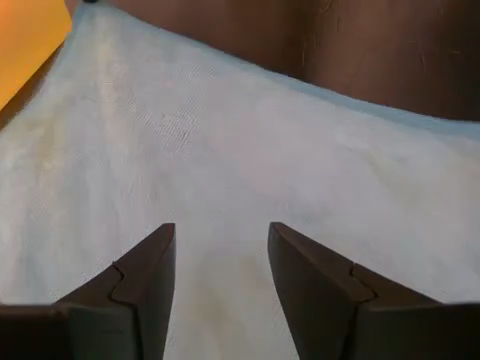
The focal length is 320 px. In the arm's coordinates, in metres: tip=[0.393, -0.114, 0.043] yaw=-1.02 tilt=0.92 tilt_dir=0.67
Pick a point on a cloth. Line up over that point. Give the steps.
Cloth: at (164, 134)
Where the gripper would land: (234, 283)
Error right in the image ≈ -0.040 m
Error up in the image ≈ 0.100 m
Image right, in the arm's axes = (cos(yaw), sin(yaw)) = (cos(-1.02), sin(-1.02)) = (0.523, -0.852)
Image up, in the arm's axes = (-sin(yaw), cos(yaw)) = (0.852, 0.523)
Move = error right × image right + error up × image up = -0.040 × (0.523, -0.852) + 0.100 × (0.852, 0.523) = (0.064, 0.086) m
New position = tip + move = (0.393, -0.114) + (0.064, 0.086) = (0.457, -0.028) m
Distance to move = √(0.064² + 0.086²) = 0.107 m
Lined up before moving (within 0.02 m)? 0.107 ≥ 0.02, so no
